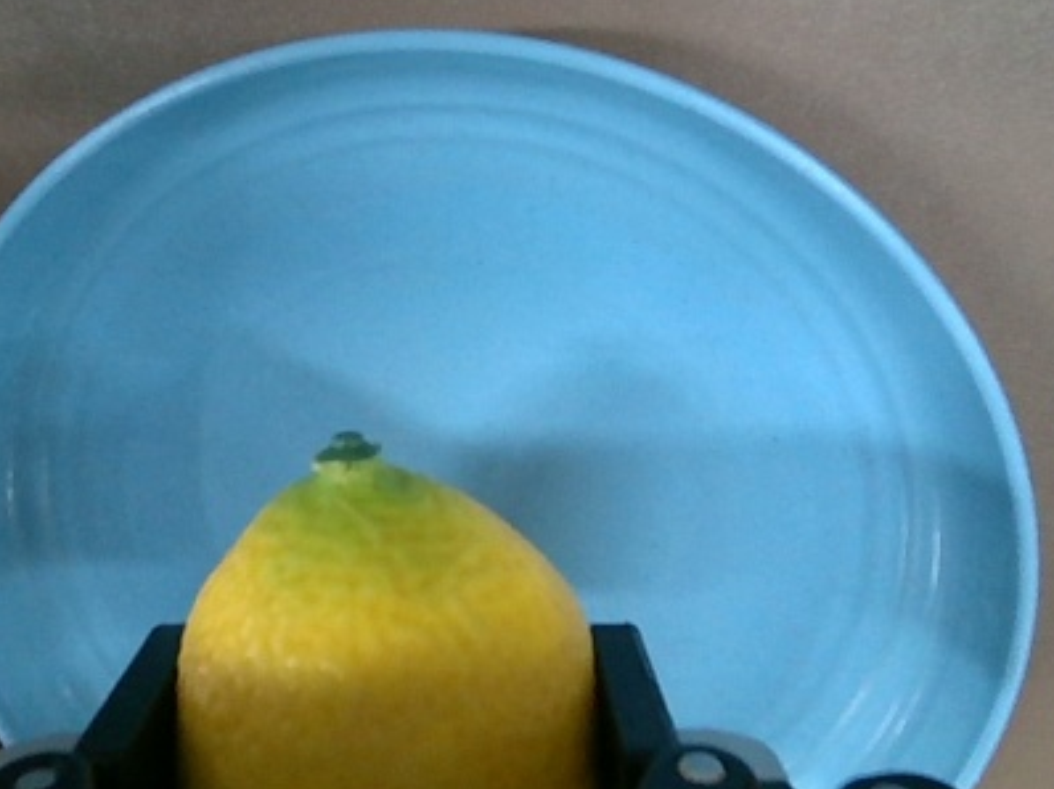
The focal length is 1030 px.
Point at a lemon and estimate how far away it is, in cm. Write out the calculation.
Pixel: (385, 681)
Edges: (178, 676), (591, 676)
Span in the image = 591 - 178 = 413 px
Actual span ≈ 5.3 cm
Distance = focal length · actual span / span in the image = 1030 · 5.3 / 413 = 13.2 cm
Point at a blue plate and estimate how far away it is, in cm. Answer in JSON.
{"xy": [525, 260], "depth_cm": 18.0}
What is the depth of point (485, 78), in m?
0.163
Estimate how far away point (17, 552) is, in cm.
20.7
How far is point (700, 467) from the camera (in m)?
0.187
